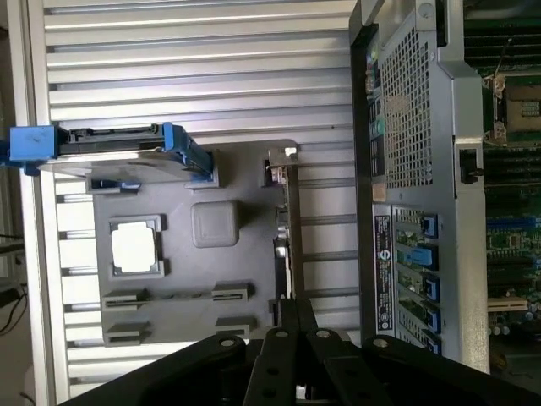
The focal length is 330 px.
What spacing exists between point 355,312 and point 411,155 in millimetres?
191

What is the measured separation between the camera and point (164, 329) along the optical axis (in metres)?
0.349

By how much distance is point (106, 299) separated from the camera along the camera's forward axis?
32.7cm

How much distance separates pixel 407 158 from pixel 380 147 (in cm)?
5.9

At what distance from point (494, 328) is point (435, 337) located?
0.174 m

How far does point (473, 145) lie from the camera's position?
0.607 ft

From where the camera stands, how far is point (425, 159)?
0.222m

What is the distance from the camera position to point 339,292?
35.8 cm

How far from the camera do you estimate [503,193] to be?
334mm

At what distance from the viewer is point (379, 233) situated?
0.340 meters

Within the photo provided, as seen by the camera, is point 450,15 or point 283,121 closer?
point 450,15

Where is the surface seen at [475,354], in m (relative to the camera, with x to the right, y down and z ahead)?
(0.116, 0.083, 0.186)

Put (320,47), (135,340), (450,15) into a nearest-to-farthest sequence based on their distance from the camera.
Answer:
(450,15)
(135,340)
(320,47)

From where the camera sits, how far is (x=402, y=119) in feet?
0.845

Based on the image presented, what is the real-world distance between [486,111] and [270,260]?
266mm

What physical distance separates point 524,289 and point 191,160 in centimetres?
35.1

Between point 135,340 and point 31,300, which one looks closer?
point 135,340

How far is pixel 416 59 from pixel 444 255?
133 millimetres

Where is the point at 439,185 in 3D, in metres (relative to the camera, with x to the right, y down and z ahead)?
(0.104, -0.013, 0.203)

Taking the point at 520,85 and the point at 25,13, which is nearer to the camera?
the point at 520,85

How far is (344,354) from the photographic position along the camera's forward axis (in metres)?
0.093

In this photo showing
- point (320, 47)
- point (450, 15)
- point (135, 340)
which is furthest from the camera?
point (320, 47)

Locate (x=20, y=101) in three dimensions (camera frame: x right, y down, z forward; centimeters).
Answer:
(-26.8, -11.3, 35.4)
